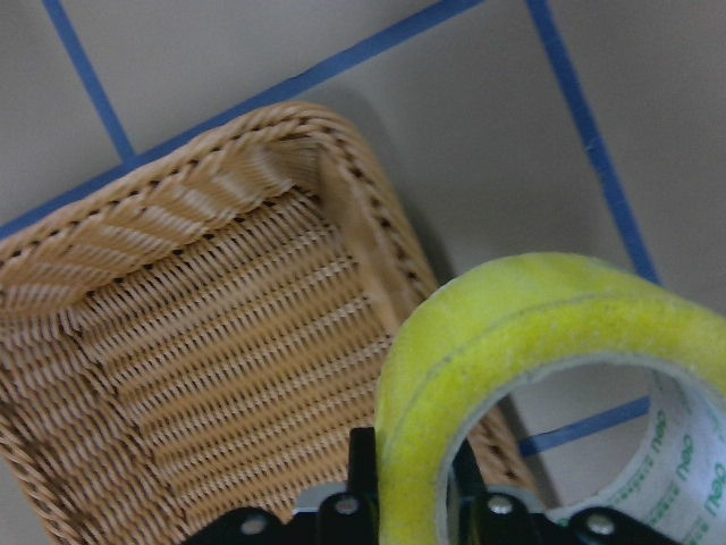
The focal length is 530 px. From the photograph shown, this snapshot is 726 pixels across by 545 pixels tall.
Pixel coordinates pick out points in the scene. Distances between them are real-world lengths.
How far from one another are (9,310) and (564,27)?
1.078 feet

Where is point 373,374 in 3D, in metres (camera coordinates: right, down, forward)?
(0.004, 0.058, 0.305)

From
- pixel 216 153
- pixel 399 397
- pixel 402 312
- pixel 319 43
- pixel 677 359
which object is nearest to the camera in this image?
pixel 677 359

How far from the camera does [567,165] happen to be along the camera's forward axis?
27.9 centimetres

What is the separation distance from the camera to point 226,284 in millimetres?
305

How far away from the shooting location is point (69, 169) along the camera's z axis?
0.311m

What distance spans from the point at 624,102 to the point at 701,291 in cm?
11.0

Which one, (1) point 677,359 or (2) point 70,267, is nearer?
(1) point 677,359

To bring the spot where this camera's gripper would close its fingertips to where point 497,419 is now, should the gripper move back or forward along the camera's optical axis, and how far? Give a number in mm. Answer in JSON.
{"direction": "forward", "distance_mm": 95}

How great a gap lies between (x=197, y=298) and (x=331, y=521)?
22.3cm

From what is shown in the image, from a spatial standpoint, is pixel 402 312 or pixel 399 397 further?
pixel 402 312

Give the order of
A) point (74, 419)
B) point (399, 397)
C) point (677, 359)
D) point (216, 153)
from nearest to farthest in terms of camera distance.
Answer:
point (677, 359) < point (399, 397) < point (216, 153) < point (74, 419)

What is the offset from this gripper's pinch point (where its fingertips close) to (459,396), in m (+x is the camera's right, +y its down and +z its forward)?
(0.013, -0.025, -0.018)

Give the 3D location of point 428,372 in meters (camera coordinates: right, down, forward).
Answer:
(0.017, 0.027, 0.147)

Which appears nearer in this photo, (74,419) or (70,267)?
(70,267)

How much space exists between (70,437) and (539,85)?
32.3cm

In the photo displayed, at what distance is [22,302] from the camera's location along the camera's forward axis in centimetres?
28.3

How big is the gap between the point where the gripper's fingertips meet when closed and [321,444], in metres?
0.165

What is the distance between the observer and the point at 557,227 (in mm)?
286

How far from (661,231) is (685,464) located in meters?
0.153

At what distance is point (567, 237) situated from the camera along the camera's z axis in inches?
11.26

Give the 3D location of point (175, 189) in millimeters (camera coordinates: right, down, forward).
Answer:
(-86, -39, 238)

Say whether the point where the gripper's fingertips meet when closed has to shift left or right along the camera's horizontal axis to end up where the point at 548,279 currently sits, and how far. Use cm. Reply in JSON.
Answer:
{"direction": "right", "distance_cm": 4.1}

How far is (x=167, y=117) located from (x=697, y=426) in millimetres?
289

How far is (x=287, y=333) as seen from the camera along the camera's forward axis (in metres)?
0.306

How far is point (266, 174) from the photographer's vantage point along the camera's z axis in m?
0.265

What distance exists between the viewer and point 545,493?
0.314 metres
